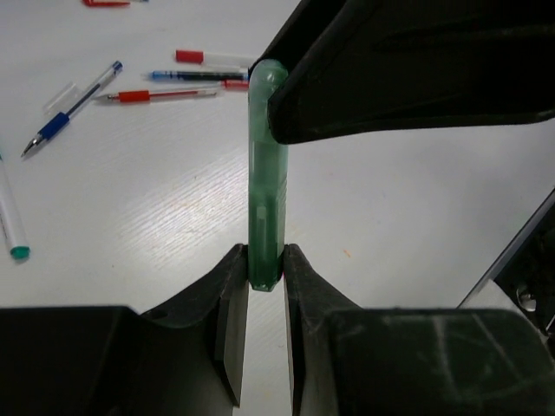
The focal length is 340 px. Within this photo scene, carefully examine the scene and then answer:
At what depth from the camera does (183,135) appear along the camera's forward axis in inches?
13.67

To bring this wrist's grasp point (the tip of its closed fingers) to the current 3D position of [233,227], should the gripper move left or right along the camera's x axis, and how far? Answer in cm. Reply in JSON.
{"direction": "left", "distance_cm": 3.8}

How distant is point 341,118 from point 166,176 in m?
0.263

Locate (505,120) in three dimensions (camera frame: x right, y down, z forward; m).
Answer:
(0.062, -0.025, 0.092)

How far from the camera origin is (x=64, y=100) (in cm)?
32.5

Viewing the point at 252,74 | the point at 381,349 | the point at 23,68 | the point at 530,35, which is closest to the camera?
the point at 381,349

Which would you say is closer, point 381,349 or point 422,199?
point 381,349

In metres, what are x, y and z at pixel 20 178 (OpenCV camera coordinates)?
(-0.225, -0.030, 0.290)

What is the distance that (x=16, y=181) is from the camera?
0.946ft

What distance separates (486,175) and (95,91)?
473mm

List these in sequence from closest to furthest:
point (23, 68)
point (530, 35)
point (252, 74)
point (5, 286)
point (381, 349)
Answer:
point (381, 349)
point (530, 35)
point (252, 74)
point (5, 286)
point (23, 68)

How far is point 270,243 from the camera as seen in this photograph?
125 millimetres

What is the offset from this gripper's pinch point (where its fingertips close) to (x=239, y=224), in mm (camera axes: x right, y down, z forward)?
(-33, -5, 178)

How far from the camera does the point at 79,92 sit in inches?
13.07

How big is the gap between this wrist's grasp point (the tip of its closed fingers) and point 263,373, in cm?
17.4

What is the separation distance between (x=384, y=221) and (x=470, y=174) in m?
0.157

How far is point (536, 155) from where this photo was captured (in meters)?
0.484

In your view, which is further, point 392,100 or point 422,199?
point 422,199

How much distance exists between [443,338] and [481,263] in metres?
0.417

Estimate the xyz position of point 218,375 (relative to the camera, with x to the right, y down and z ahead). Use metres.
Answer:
(-0.011, 0.028, 0.059)

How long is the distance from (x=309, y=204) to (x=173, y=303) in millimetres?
281

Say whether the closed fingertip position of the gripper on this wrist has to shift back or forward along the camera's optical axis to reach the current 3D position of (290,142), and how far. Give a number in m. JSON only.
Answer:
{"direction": "back", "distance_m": 0.050}

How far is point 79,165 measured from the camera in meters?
0.307

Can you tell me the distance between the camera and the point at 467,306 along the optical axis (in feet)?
1.177

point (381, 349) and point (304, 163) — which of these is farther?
point (304, 163)

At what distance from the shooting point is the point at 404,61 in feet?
0.288

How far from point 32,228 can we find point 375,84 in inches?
11.86
